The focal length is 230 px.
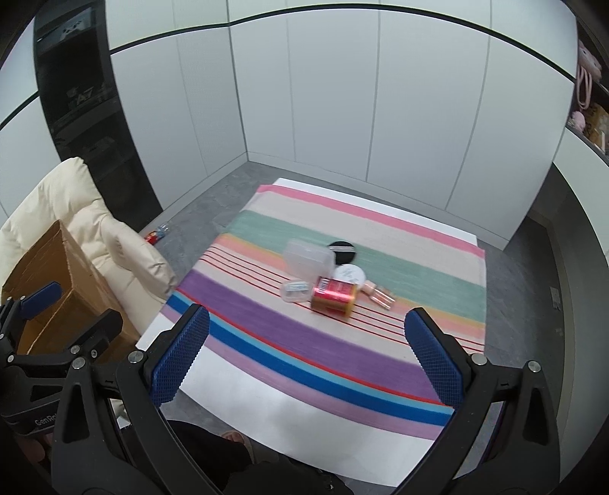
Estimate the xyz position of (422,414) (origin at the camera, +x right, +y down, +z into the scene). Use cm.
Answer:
(16.9, 25.1, 23.7)

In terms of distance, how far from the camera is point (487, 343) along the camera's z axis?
0.69 metres

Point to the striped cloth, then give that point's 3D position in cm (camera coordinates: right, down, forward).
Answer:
(267, 335), at (-5.9, 14.8, 34.1)

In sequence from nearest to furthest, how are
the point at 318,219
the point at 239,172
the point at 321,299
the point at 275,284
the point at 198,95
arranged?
1. the point at 321,299
2. the point at 275,284
3. the point at 318,219
4. the point at 198,95
5. the point at 239,172

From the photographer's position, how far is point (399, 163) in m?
1.08

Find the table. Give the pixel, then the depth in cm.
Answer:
(267,415), 25.6 cm

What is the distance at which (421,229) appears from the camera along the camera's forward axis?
48.6cm

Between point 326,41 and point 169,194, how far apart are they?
116.9 cm

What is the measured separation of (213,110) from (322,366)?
56.45 inches

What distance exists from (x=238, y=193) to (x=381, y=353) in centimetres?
126.8

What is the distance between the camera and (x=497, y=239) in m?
0.97

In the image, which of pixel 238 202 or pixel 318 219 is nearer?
pixel 318 219

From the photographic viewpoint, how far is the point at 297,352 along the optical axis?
0.32 metres

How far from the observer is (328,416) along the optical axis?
0.25 meters

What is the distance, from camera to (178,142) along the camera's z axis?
108.8 cm

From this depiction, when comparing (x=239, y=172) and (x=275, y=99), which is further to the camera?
(x=239, y=172)

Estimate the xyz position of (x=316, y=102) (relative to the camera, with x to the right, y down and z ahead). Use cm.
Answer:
(5.8, -72.0, 108.0)

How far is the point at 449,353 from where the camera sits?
6.7cm

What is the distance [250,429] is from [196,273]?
0.30 m
